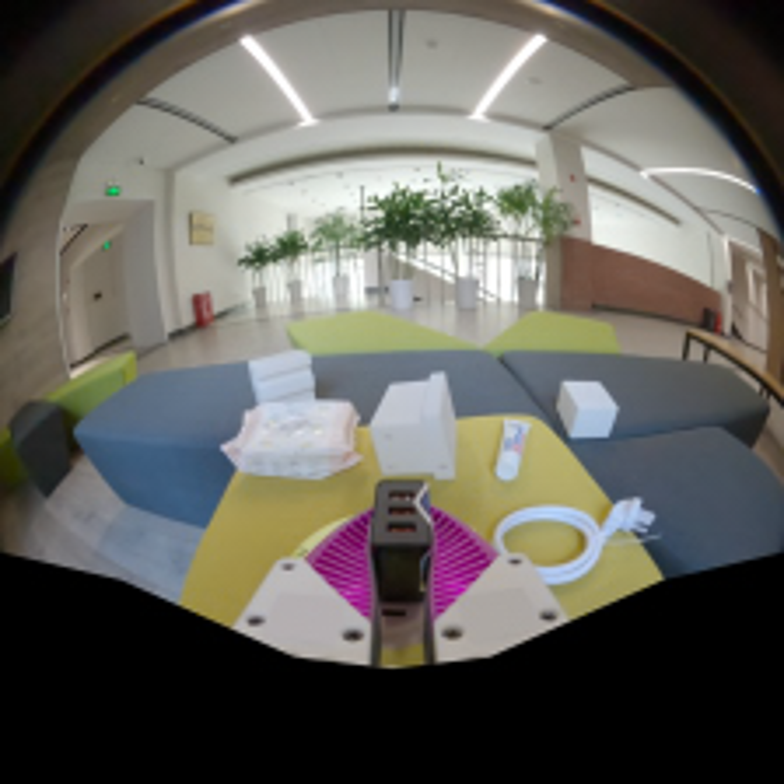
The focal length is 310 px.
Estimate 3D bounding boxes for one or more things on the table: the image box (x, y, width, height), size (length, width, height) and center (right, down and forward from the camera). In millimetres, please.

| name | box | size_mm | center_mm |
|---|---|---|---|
| white coiled cable | [494, 497, 160, 87] | [157, 83, 21] | [175, 119, 214] |

